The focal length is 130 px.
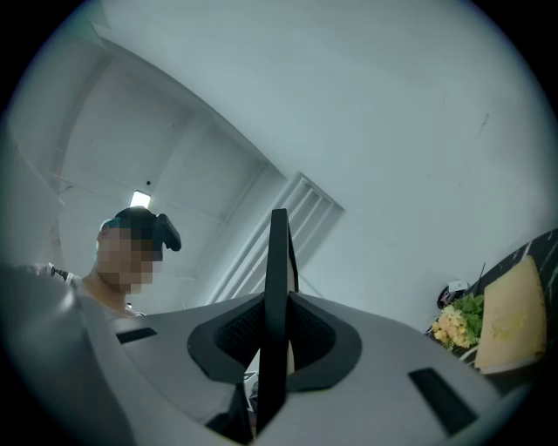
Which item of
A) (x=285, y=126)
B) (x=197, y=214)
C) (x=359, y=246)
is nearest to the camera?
(x=285, y=126)

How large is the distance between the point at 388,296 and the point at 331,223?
38.70 inches

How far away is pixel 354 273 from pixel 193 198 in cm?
248.4

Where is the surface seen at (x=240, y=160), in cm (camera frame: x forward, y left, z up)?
(209.4, 69.0, 112.9)

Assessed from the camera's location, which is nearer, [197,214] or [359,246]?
[359,246]

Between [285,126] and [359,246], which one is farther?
[359,246]

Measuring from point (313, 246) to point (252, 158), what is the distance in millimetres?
1846

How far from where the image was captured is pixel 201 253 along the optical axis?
8.260ft

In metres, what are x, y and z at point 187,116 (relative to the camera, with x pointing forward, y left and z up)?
(1.255, 1.264, 1.492)

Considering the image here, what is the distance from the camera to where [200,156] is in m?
1.67

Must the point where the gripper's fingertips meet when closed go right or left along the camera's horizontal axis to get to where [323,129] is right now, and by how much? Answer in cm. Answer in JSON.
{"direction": "right", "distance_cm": 20.4}

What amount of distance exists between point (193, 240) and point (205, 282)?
2.889 feet

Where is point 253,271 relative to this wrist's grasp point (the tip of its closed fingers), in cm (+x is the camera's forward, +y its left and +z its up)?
(162.5, 36.0, -57.0)

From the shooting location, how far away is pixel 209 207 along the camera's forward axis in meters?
2.19

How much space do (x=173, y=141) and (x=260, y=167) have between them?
1456 millimetres

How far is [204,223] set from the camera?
2.27 meters

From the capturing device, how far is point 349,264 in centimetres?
126.1

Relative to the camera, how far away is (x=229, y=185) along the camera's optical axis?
221.2 centimetres

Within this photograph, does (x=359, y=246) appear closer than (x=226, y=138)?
Yes

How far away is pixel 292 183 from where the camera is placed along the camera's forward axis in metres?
1.28

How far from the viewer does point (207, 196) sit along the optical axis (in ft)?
6.78

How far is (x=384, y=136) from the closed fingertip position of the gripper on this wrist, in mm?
549

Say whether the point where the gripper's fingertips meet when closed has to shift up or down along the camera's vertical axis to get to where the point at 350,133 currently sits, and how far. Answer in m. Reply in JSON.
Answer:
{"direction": "up", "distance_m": 0.422}

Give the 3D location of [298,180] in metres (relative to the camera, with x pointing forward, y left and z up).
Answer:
(1.307, -0.190, 0.465)

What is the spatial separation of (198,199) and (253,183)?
99.1 centimetres

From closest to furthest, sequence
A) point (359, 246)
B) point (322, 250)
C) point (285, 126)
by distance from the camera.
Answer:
point (285, 126) < point (359, 246) < point (322, 250)

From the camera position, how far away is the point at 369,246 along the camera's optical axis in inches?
47.00
